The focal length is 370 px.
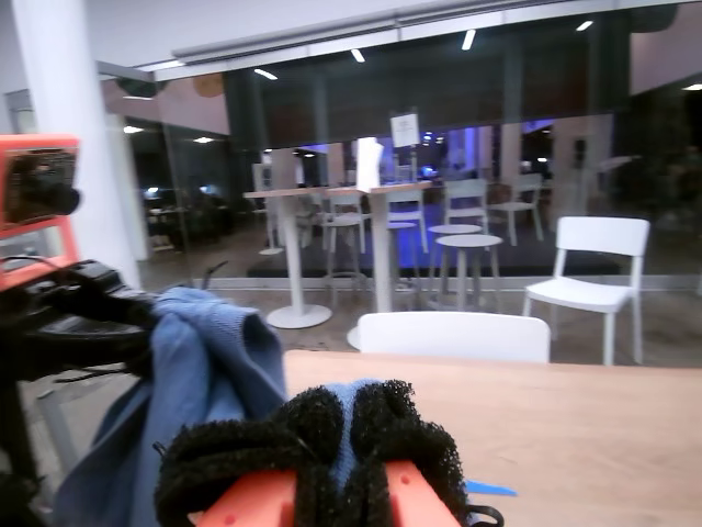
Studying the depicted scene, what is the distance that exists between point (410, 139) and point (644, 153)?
1791mm

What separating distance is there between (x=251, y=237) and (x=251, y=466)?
3.676 meters

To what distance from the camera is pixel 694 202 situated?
2880 millimetres

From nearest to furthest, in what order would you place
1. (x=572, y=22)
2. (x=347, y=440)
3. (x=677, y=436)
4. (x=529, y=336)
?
(x=347, y=440) < (x=677, y=436) < (x=529, y=336) < (x=572, y=22)

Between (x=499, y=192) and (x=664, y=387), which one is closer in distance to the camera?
(x=664, y=387)

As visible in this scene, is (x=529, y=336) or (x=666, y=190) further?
(x=666, y=190)

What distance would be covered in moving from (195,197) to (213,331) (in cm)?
369.8

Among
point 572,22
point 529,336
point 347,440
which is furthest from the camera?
point 572,22

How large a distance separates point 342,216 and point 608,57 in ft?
7.587

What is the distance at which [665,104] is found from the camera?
2.762 meters

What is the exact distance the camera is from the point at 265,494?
0.072m

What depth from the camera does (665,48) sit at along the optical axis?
8.691 ft

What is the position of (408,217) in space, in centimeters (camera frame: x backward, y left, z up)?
(-308.0, -73.5, 37.1)

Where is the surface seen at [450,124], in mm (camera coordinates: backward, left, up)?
(-3047, -1063, 1125)

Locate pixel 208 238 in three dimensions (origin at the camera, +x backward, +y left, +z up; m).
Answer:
(-3.731, 1.112, 0.240)

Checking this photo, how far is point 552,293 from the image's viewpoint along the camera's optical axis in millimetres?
1990

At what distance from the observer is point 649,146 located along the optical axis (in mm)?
2853

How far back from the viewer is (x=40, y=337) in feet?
0.618

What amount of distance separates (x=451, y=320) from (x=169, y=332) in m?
0.823

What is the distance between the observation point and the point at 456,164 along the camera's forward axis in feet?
10.210

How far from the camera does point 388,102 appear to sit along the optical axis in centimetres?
308.1

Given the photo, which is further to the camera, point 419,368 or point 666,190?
point 666,190

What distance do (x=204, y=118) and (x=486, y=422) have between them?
11.190 ft
